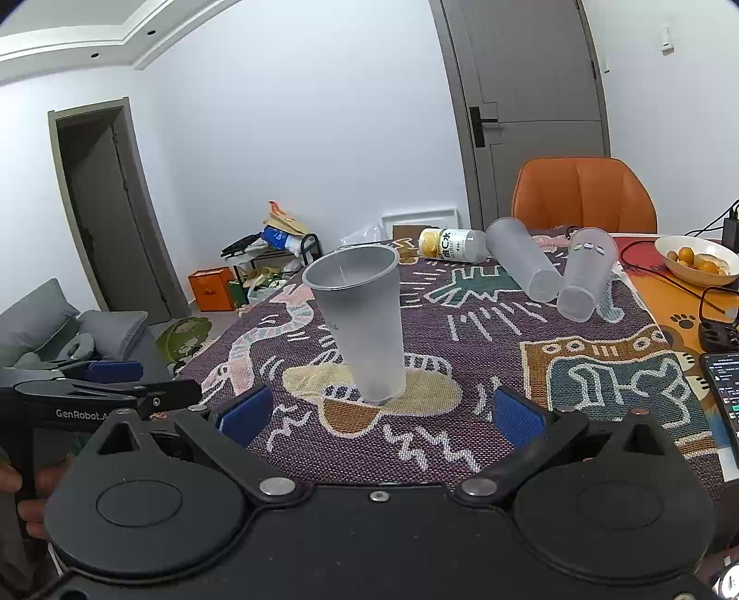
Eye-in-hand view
(1) Depth to the surface at <424, 335>, please.
Solution: Approx. 16.9 inches.
(2) How far does the toppled bottle at <455, 245> lie from the point of view of this shot?
Solution: Approx. 23.0 inches.
(3) Which is closer: the surface at <200, 70>, the cup at <360, 323>?
Solution: The cup at <360, 323>.
(4) Guess how far the surface at <312, 28> is from the lens.
Solution: Approx. 59.2 inches.
(5) Can you tell how far the surface at <532, 271> is from the camera?
Solution: Approx. 16.6 inches.
(6) How much distance lies between the cup at <360, 323> and the toppled bottle at <455, 245>, point to point?
Solution: Approx. 14.2 inches.
(7) Depth reading at the surface at <194, 536>?
Solution: Approx. 1.5 inches.
